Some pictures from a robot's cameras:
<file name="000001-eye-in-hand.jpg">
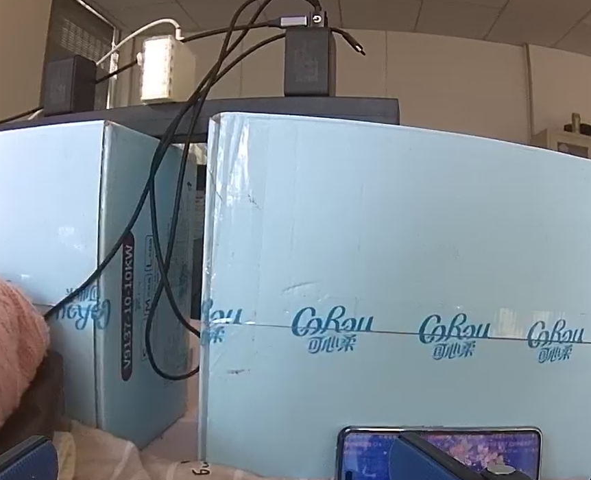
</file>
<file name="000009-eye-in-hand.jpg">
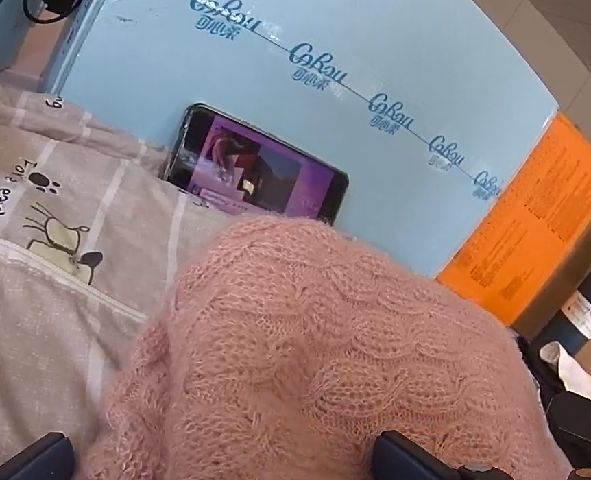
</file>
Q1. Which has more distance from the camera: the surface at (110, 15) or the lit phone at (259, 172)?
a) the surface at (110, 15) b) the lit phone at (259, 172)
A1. b)

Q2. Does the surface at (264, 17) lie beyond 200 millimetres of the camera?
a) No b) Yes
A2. b)

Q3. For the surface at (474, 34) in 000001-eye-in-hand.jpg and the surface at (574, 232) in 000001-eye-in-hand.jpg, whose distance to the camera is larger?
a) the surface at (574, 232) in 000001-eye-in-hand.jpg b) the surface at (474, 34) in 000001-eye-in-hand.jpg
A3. b)

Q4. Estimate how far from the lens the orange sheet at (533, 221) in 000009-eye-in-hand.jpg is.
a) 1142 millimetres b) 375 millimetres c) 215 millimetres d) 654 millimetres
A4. d)

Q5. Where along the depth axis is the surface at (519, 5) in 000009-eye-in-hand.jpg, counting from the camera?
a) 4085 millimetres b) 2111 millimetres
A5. a)

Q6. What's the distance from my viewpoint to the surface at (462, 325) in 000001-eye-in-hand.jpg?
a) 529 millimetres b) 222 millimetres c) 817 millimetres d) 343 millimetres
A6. d)

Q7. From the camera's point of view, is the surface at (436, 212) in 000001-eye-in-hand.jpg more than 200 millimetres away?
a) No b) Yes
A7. b)

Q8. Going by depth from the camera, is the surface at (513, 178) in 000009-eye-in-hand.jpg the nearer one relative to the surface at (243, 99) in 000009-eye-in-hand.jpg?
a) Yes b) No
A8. b)

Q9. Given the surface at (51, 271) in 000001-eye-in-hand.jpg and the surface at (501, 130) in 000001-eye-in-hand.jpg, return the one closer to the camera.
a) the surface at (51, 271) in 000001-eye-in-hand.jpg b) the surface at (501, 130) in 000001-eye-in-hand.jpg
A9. a)

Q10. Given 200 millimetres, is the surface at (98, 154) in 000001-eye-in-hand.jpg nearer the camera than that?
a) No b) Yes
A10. a)

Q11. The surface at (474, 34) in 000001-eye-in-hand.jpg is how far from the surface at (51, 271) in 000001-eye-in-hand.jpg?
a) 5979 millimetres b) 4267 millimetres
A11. b)

